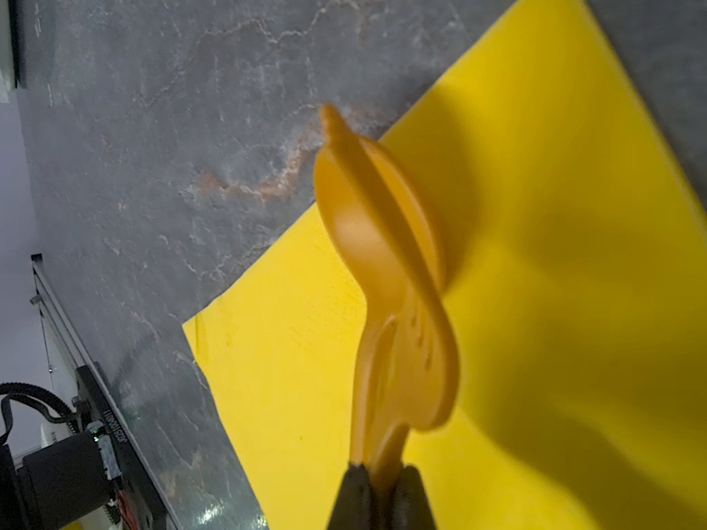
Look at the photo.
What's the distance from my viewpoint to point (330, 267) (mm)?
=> Roughly 139 mm.
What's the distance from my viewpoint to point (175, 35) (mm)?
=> Roughly 189 mm.
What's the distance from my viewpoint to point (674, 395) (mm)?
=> Roughly 76 mm.
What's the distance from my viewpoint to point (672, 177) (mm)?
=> Roughly 69 mm.
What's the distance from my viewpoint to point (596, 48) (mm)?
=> Roughly 73 mm.
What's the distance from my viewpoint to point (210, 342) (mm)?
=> Roughly 213 mm.
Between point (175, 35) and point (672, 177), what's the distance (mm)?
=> Close to 189 mm.
